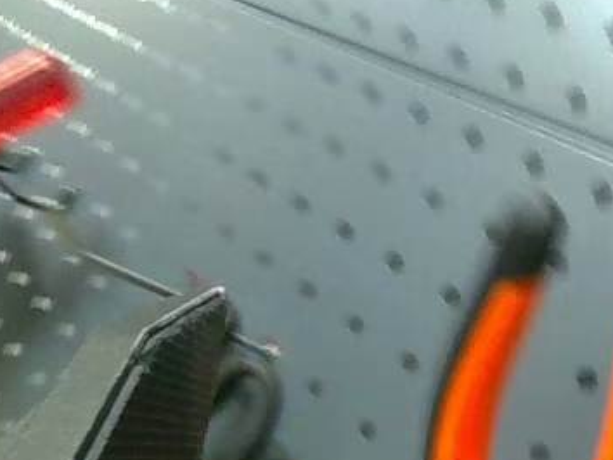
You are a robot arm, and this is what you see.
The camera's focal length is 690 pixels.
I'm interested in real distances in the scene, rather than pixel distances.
* **the spot at pixel (x=367, y=144) ↔ the spot at pixel (x=170, y=424) distance:** 17.5 centimeters
* **distant one of the spot at pixel (x=170, y=424), the spot at pixel (x=468, y=210):** the spot at pixel (x=468, y=210)
* **closer one (the spot at pixel (x=570, y=113), the spot at pixel (x=367, y=144)):** the spot at pixel (x=570, y=113)
* **the spot at pixel (x=271, y=331) observed depth:** 23.6 centimeters
* **the spot at pixel (x=506, y=82) camera range:** 21.9 centimeters
